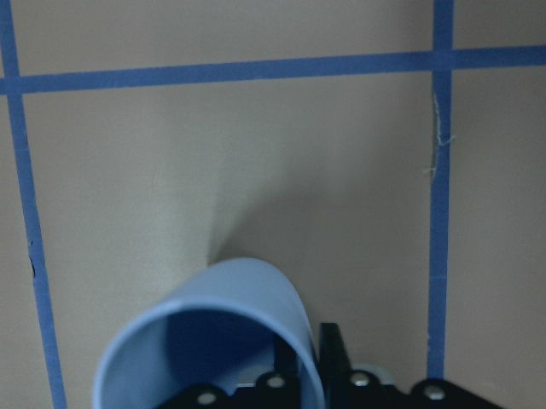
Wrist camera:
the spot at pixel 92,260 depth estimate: 10 inches
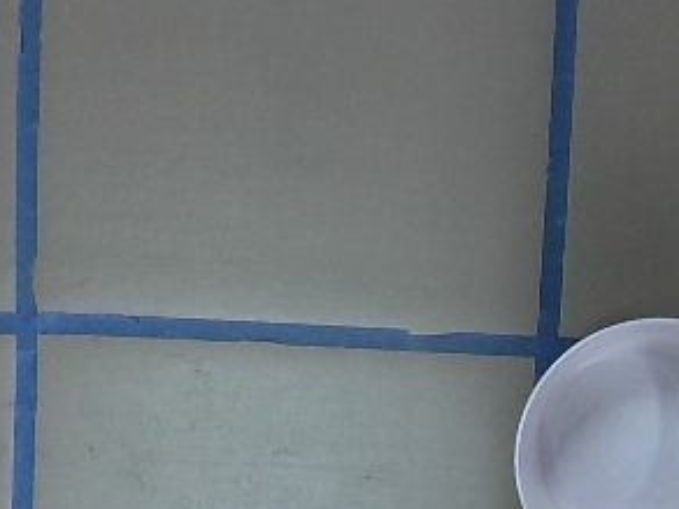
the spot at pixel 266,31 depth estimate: 20 inches
